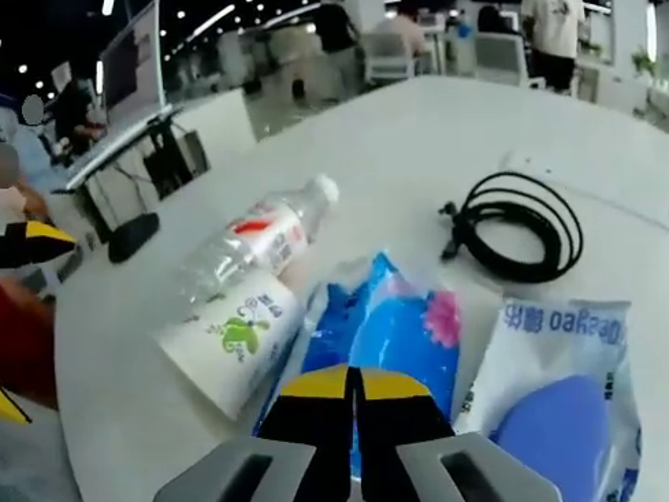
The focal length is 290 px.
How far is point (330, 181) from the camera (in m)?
0.276
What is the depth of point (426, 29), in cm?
239.0
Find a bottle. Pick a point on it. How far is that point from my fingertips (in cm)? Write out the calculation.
Where the fingertips would meet: at (377, 360), depth ≈ 12.8 cm
Bottle: at (275, 231), depth ≈ 21.7 cm
Ahead = object depth - fingertip depth = 21.7 - 12.8 = 8.9 cm
Right of the fingertips ≈ -7.0 cm
Down from the fingertips ≈ -6.3 cm
Distance = √(ahead² + right² + down²) = √(8.9² + (-7.0)² + (-6.3)²) = 13.0 cm
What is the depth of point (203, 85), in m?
3.717
